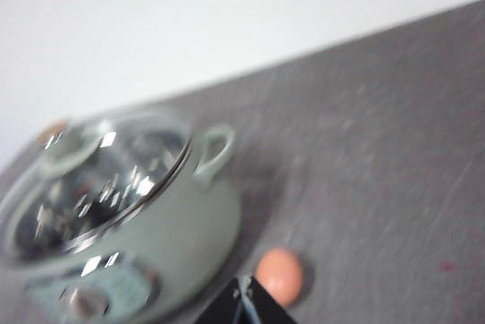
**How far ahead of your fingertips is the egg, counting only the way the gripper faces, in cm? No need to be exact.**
For the fingertips to be even with the egg, the arm must advance 20 centimeters.

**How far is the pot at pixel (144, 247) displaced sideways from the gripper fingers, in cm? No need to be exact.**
Lining my fingers up with the pot takes a sideways move of 8 centimeters left.

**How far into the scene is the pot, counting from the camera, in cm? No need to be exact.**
From where the picture was taken, the pot is about 34 centimeters away.

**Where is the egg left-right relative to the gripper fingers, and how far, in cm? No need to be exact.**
The arm's lateral step to align the jaws with the egg is 3 centimeters right.

